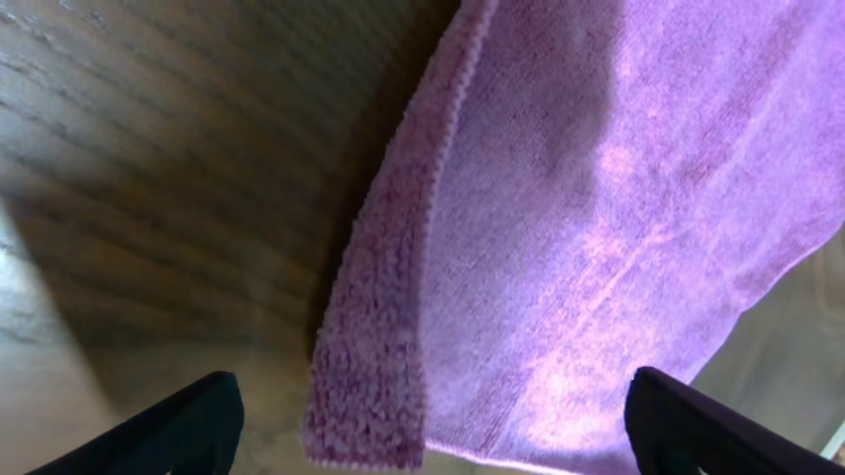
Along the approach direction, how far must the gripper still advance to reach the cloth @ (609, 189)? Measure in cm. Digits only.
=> 8.2
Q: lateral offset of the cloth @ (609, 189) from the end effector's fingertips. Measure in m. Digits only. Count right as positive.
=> 0.070
